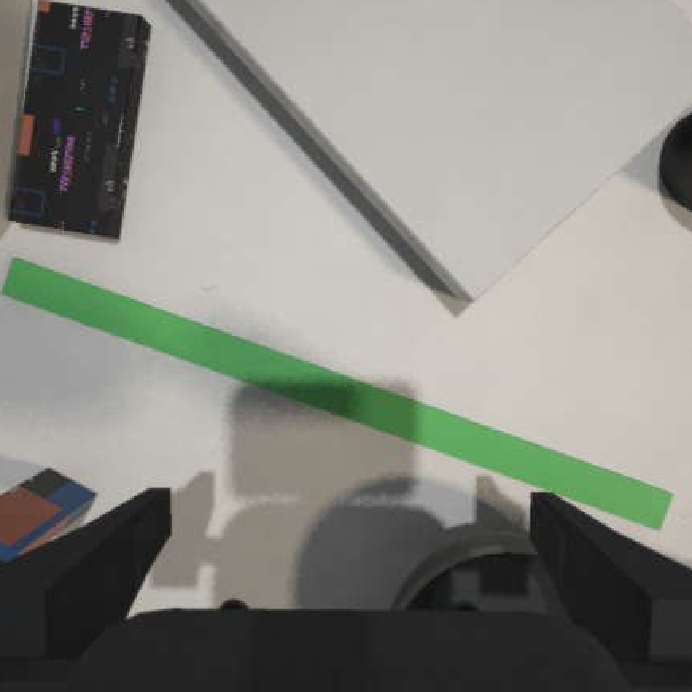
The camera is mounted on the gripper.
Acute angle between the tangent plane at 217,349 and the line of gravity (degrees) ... 90 degrees
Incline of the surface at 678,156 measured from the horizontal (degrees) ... 88 degrees
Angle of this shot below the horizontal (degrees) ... 84 degrees
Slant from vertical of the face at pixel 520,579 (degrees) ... 89 degrees
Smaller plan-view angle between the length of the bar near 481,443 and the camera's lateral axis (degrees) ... 20 degrees
